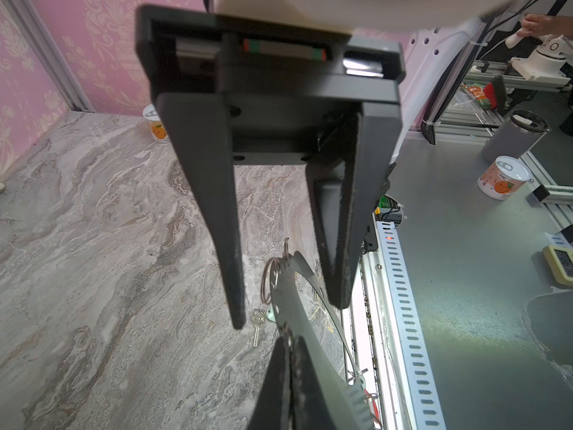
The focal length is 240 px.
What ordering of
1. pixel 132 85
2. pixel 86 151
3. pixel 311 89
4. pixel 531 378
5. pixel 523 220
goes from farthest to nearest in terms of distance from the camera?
pixel 132 85
pixel 86 151
pixel 523 220
pixel 531 378
pixel 311 89

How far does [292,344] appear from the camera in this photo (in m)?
0.09

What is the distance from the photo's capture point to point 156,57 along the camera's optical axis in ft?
0.26

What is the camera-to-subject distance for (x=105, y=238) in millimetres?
457

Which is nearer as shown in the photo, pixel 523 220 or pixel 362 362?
pixel 362 362

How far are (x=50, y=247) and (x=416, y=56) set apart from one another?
0.65m

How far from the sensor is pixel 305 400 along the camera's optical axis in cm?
6.4

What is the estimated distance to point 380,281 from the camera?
0.44m

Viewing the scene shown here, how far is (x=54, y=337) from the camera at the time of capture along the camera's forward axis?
36.4 centimetres

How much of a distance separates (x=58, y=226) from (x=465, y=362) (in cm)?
74.1

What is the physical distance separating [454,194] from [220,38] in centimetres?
64.7

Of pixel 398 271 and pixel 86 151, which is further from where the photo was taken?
pixel 86 151

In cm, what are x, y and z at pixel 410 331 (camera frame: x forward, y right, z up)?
(39.1, 20.3, -17.7)

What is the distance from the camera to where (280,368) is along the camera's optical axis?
76 mm

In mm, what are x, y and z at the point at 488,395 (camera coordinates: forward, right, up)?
(347, 293, -244)

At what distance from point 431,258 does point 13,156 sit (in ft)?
3.07

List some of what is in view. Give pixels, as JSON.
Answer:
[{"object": "band", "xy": [287, 294]}]

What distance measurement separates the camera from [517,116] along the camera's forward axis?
22.53 inches
